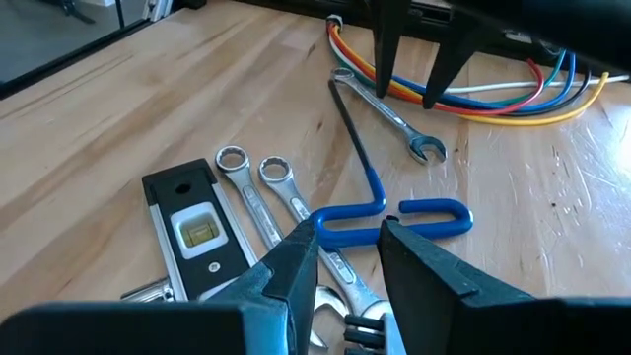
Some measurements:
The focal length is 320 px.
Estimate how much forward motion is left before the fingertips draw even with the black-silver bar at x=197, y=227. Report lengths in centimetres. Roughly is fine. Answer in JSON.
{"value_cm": 5}
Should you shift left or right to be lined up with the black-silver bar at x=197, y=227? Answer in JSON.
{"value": "left"}
